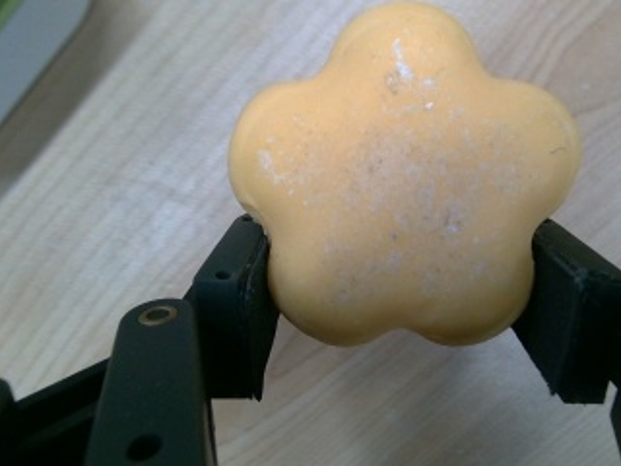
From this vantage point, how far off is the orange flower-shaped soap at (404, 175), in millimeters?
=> The depth is 73 mm.
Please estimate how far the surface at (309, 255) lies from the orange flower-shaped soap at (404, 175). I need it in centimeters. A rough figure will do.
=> Approximately 2 cm.
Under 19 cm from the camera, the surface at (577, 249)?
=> yes
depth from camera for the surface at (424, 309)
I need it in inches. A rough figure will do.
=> The surface at (424, 309) sits about 3 in away.
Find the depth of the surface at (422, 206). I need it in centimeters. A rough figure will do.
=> Roughly 7 cm.
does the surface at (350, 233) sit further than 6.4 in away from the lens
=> no
